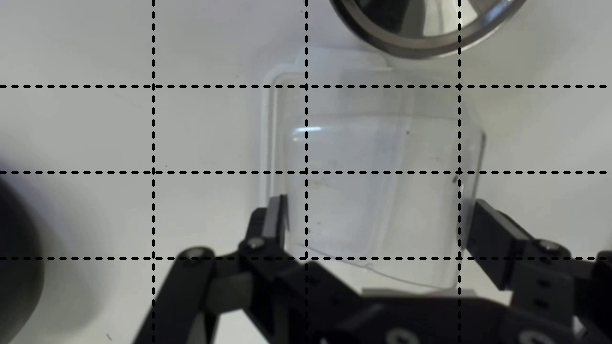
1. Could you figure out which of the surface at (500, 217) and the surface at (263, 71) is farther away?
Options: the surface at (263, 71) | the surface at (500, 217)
the surface at (263, 71)
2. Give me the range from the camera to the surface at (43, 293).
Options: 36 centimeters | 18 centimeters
36 centimeters
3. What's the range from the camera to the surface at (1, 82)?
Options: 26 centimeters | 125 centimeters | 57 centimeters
26 centimeters
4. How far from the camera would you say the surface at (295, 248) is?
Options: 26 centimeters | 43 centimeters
26 centimeters
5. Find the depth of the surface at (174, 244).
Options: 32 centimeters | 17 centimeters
32 centimeters
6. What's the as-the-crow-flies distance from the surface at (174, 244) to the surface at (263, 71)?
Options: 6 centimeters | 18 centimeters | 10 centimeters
18 centimeters
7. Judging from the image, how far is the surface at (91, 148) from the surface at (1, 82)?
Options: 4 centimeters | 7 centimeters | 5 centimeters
7 centimeters
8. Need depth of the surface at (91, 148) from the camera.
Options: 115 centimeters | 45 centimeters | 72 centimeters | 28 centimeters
28 centimeters
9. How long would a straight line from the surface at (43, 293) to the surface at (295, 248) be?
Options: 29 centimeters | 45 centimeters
29 centimeters
